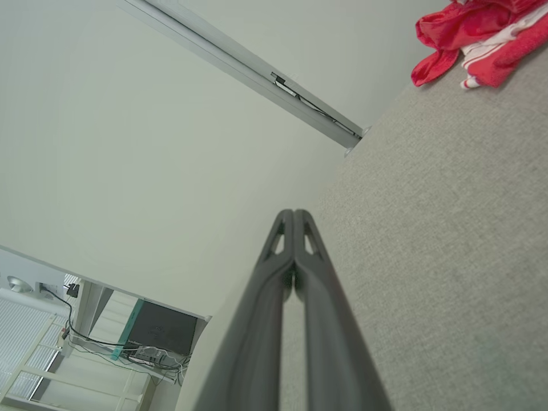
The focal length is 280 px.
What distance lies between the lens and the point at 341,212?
0.339 m

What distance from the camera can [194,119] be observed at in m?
0.706

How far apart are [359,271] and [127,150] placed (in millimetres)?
736

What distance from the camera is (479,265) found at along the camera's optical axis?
0.161 meters

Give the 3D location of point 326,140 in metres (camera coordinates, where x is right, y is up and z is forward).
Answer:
(0.134, 0.170, 0.709)

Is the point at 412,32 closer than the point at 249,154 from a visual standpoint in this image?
Yes

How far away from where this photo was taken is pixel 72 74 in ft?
2.183

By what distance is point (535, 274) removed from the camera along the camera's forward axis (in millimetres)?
133

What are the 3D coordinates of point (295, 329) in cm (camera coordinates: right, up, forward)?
(2.3, -13.4, 30.2)

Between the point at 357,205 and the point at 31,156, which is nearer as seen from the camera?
the point at 357,205

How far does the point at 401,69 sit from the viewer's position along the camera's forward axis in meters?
0.591

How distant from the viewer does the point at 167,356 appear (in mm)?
1846

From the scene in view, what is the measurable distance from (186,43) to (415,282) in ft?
2.105

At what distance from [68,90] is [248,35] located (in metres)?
0.458

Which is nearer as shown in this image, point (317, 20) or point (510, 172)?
point (510, 172)

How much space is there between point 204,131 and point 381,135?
0.495 metres

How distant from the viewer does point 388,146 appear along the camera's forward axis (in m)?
0.318
